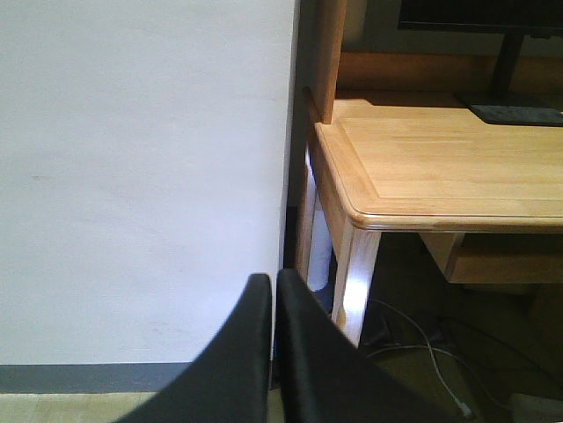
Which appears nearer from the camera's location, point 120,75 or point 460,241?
point 460,241

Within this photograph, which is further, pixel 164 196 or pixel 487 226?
pixel 164 196

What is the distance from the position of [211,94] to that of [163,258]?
1.197 ft

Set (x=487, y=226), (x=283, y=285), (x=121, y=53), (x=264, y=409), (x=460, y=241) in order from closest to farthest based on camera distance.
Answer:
(x=264, y=409) < (x=283, y=285) < (x=487, y=226) < (x=460, y=241) < (x=121, y=53)

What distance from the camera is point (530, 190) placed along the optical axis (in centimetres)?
59.6

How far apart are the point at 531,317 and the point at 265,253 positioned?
1003mm

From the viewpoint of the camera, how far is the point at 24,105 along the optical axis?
28.91 inches

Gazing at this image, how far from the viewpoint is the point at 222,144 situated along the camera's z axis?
0.79 m

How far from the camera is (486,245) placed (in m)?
0.58

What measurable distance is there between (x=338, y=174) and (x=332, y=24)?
26.3 centimetres

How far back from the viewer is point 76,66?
706 millimetres

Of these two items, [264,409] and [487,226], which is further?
[487,226]

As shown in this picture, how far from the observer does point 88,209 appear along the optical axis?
84.0 centimetres

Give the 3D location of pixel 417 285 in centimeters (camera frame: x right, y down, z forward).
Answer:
(50.1, 31.6, 151.0)

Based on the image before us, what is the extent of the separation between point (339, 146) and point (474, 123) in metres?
0.29

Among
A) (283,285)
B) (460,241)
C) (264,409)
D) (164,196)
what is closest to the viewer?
(264,409)

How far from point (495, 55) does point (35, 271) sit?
1082mm

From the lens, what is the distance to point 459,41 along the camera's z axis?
990mm

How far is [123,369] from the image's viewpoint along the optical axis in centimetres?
105.4

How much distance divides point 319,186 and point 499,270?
0.30 m

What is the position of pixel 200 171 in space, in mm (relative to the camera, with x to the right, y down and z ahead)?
(-133, -41, 812)

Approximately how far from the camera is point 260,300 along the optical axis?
0.10 m

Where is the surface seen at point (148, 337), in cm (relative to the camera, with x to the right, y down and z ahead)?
(-28.5, 33.4, 101.5)
